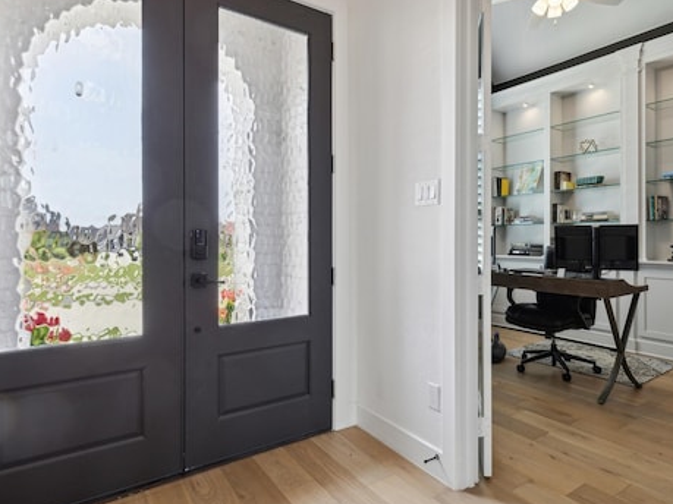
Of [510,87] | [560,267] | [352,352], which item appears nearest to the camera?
[352,352]

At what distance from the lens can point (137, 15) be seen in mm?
1968

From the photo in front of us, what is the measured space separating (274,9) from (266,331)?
5.43 feet

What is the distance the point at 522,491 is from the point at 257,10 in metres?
2.56

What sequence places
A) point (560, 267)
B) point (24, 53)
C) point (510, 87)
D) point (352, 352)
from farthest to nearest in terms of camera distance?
point (510, 87) → point (560, 267) → point (352, 352) → point (24, 53)

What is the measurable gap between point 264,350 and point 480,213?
127 cm

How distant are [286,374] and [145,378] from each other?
66 centimetres

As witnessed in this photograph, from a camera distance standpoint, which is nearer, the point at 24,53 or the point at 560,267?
the point at 24,53

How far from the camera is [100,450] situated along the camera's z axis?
194cm

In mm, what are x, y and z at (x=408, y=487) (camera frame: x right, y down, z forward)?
(320, 1024, 1903)

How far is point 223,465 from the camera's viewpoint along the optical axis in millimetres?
2178

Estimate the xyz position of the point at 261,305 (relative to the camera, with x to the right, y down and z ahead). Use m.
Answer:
(-0.37, 0.27, 2.29)

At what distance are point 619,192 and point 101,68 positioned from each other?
4.47m

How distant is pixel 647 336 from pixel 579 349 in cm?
60

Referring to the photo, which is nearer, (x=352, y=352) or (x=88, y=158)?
(x=88, y=158)

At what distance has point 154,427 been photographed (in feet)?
6.67

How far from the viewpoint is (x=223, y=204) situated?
2165 millimetres

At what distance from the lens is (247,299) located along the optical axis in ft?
7.38

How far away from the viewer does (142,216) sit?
6.54ft

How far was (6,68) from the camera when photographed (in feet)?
5.79

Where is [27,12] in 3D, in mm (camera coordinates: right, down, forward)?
(-1182, -928, 1791)

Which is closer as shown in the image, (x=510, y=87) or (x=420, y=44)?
(x=420, y=44)

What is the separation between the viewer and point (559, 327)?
10.4ft
